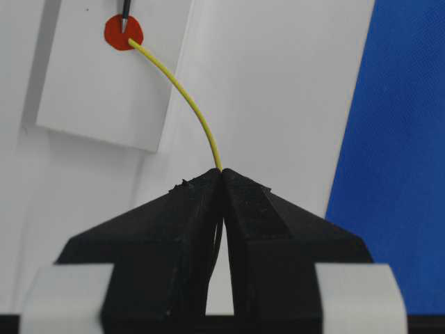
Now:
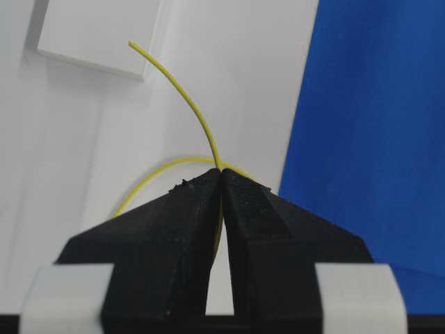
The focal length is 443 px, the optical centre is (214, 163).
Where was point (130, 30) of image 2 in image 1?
[141, 103]
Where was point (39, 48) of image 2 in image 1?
[38, 124]
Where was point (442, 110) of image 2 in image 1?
out of view
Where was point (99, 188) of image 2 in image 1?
hidden
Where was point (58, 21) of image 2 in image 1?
[59, 94]
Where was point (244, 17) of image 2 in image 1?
[273, 74]
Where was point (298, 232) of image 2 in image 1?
on the gripper
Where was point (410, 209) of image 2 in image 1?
out of view
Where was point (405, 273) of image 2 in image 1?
out of view
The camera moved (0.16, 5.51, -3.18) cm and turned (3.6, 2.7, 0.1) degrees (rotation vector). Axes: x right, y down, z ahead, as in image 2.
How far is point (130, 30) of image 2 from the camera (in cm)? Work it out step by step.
In image 1: (141, 103)
Lens distortion: small
With the camera's turn undone = (141, 103) rotated by (-3.6, -2.7, -0.1) degrees = (120, 131)
Parallax in y = 131 - 30 = 101 px
Pixels from centre = 131 - 163 = -32 px
Depth = (focal length * move down - pixels from centre * move ahead) / parallax = (443 * 5.51 - (-32) * (-3.18)) / 101 = (2440.93 - 101.76) / 101 = 2339.17 / 101 = 23.2 cm
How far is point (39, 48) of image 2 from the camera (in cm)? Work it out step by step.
In image 1: (38, 124)
Lens distortion: small
With the camera's turn undone = (38, 124) rotated by (-3.6, -2.7, -0.1) degrees = (14, 152)
Parallax in y = 152 - 48 = 104 px
Pixels from centre = 152 - 163 = -11 px
Depth = (focal length * move down - pixels from centre * move ahead) / parallax = (443 * 5.51 - (-11) * (-3.18)) / 104 = (2440.93 - 34.98) / 104 = 2405.95 / 104 = 23.1 cm
